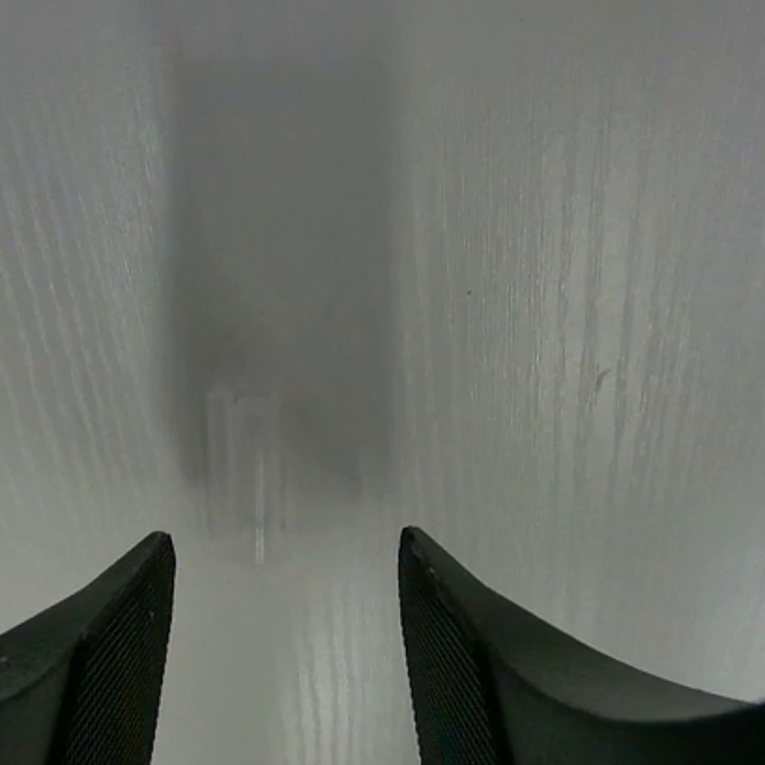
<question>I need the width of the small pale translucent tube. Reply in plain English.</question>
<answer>roughly 1.6 cm</answer>
